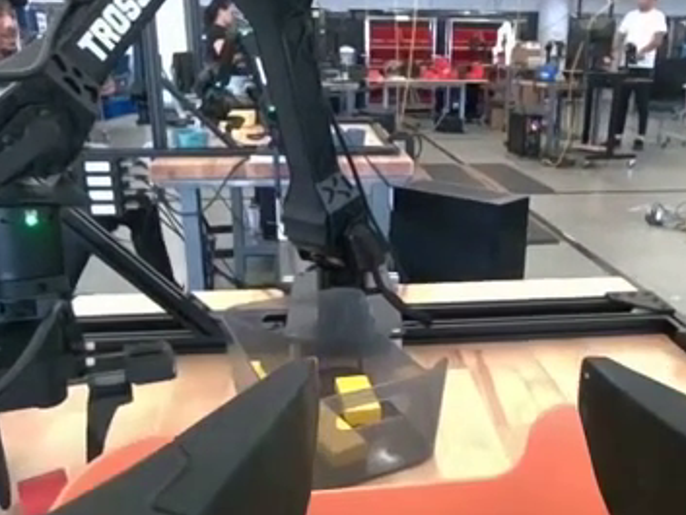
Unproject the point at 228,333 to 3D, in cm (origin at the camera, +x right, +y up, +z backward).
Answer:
(-9.8, -6.7, -55.7)

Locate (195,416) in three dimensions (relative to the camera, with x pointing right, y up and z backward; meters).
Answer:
(-0.127, -0.139, -0.554)

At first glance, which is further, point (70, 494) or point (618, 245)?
point (618, 245)

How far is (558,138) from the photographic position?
5.634 m

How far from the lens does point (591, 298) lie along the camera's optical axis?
29.18 inches

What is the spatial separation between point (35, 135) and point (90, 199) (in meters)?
1.625

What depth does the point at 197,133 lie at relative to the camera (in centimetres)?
207.4

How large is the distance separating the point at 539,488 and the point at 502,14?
5.744 metres

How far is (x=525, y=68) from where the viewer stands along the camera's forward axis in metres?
5.545

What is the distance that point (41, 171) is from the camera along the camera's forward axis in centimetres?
43.1

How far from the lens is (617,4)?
516.7cm

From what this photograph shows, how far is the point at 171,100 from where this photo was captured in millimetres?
2216

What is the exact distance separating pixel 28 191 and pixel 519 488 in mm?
359

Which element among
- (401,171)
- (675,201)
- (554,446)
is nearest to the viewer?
(554,446)

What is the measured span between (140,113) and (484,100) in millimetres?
4274

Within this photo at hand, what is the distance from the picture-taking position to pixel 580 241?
3.921m

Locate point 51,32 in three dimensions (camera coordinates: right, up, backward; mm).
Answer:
(-191, 149, -435)

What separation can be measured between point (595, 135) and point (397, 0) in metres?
2.170

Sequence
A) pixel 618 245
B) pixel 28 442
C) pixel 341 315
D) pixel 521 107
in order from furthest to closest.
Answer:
pixel 521 107
pixel 618 245
pixel 341 315
pixel 28 442

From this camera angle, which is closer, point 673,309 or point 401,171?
point 673,309

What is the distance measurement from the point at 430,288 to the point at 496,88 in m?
5.308

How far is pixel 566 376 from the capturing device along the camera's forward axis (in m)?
0.596

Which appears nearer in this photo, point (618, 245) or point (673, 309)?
point (673, 309)
